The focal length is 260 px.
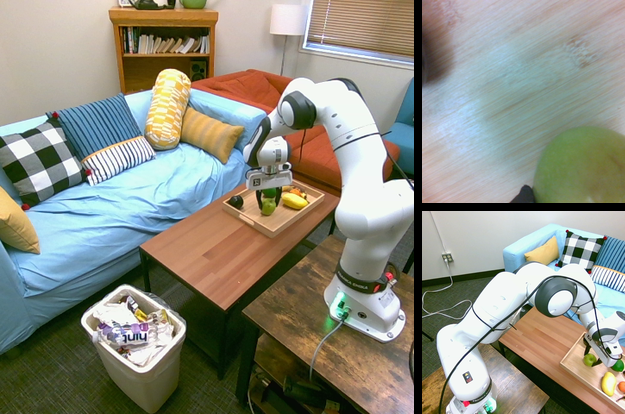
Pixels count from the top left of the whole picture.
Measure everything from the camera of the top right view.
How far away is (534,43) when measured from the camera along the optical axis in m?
0.14

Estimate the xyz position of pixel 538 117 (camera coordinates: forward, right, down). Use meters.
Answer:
(0.147, 0.009, 0.009)

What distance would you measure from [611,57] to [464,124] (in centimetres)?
9.1

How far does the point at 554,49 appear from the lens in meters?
0.14

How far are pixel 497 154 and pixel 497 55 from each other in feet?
0.19

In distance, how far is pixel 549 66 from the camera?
0.14m

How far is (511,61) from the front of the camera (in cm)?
14.1

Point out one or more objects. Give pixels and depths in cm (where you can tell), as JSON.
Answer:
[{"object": "apple", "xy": [601, 169]}, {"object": "pale tray floor", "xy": [521, 84], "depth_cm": 14.3}]

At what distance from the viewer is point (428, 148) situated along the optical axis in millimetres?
152

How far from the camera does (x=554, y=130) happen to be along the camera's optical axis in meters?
0.15

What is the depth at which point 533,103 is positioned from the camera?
5.73 inches

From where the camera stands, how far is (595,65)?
14.0cm

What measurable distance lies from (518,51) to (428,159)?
0.271 ft

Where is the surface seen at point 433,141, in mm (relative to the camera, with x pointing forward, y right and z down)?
(151, -52, 23)

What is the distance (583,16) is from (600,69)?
2.9 centimetres
